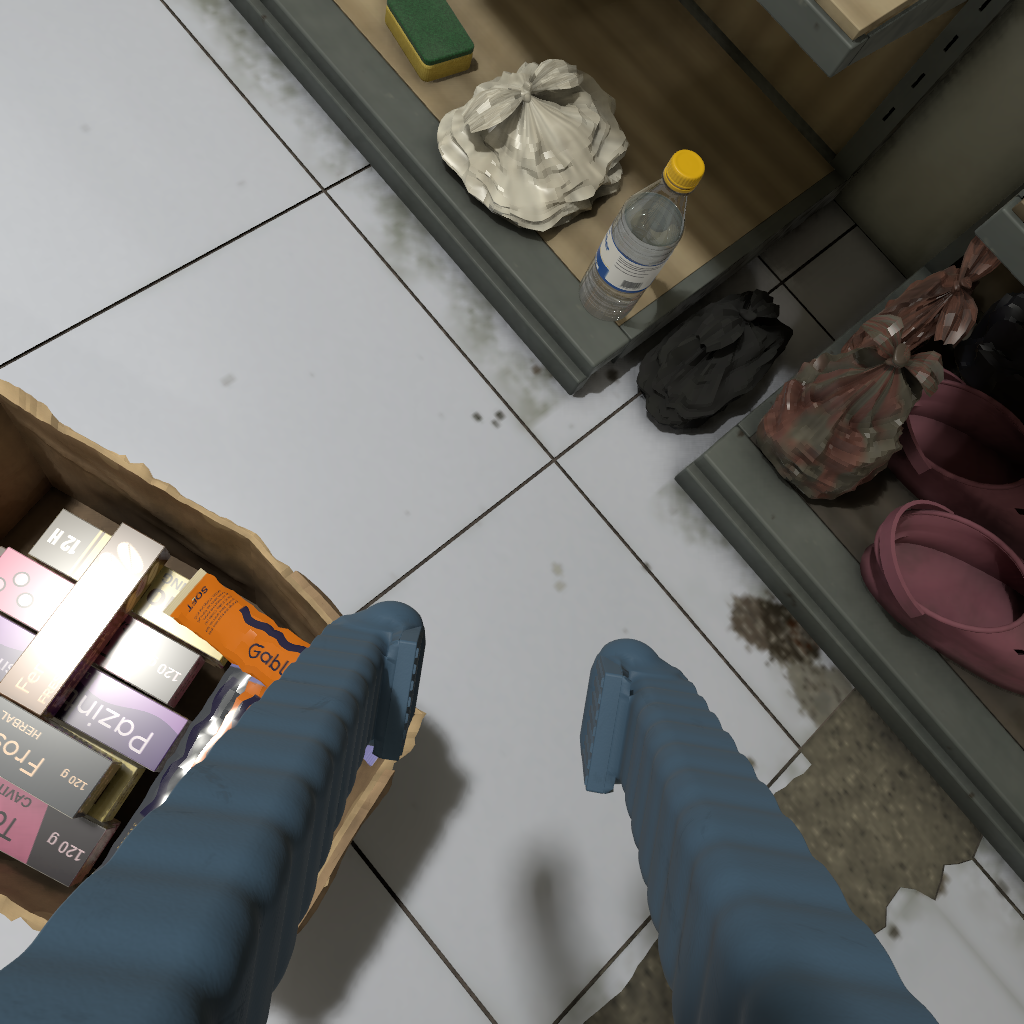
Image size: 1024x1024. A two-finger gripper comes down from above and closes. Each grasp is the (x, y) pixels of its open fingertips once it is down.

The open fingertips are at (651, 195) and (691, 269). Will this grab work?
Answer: No

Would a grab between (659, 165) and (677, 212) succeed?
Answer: Yes

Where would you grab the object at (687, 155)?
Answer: [[648, 171], [698, 204]]

